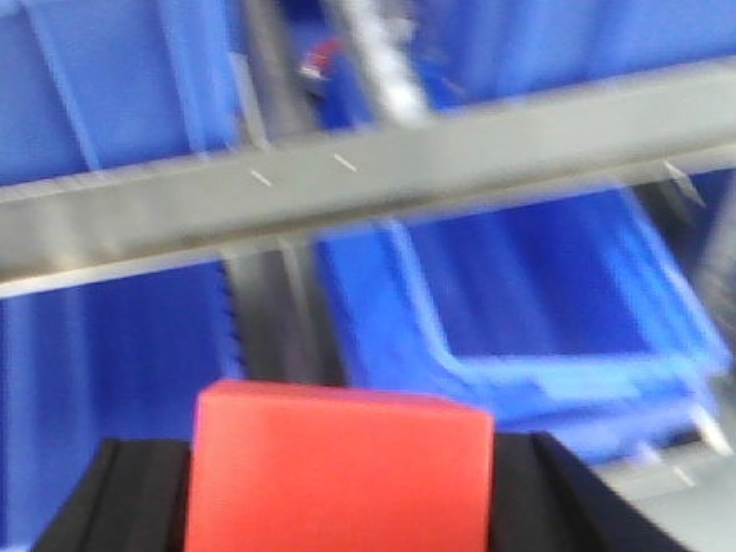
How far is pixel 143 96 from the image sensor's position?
0.498 meters

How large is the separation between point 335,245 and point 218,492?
88.4 cm

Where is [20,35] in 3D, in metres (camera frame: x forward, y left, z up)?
(0.436, 0.186, 0.129)

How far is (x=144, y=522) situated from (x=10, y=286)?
1.737ft

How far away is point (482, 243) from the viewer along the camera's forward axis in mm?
1142

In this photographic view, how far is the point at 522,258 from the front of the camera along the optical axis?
1131 mm

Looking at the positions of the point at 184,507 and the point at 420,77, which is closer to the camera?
the point at 184,507

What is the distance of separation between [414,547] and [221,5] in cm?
41.3

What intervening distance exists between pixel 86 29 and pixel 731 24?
43.4 cm

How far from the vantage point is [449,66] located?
1.998 ft

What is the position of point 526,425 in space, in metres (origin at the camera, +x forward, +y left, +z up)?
(0.899, -0.168, -0.160)

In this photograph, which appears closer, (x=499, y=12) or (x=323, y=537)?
(x=323, y=537)

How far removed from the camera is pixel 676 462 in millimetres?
1078

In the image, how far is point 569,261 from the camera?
1.061 metres

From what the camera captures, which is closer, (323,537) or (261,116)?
(323,537)

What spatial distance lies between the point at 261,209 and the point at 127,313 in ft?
1.644

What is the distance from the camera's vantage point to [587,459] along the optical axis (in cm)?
103.0

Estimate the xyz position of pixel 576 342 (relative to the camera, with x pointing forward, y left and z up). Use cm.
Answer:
(105.7, -26.0, -8.3)

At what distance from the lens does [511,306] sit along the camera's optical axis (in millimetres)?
1088

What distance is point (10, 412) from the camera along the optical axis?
3.066ft

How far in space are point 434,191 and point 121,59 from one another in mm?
254

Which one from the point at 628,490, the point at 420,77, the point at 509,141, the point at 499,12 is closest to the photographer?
the point at 499,12

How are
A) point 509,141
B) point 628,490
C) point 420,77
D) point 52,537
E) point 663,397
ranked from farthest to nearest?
point 628,490 → point 663,397 → point 420,77 → point 509,141 → point 52,537
